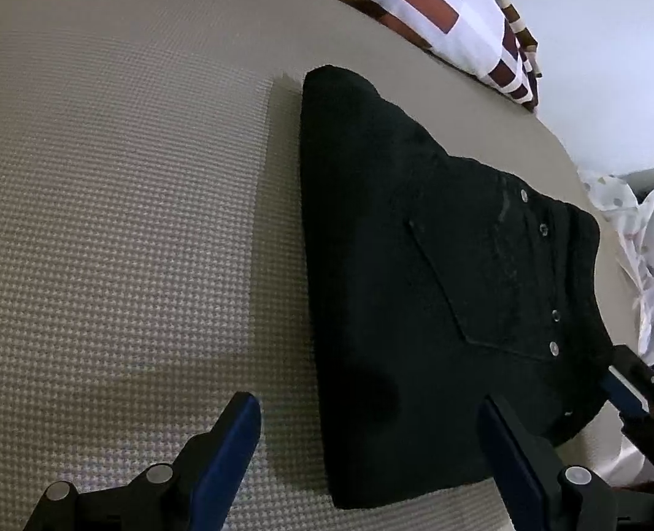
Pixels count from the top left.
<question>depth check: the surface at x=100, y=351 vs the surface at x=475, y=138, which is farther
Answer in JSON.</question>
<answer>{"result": "surface at x=475, y=138"}</answer>
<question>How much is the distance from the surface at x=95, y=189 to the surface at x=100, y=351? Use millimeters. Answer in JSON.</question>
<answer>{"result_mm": 71}</answer>
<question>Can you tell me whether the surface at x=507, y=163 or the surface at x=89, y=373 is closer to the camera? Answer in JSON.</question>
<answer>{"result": "surface at x=89, y=373"}</answer>
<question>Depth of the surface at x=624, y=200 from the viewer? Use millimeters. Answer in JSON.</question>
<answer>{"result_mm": 740}</answer>
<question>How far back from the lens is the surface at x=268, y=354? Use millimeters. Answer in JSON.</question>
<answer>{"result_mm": 155}</answer>
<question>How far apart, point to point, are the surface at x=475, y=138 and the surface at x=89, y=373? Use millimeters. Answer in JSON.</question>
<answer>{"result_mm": 388}</answer>
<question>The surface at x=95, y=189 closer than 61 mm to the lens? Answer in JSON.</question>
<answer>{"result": false}</answer>
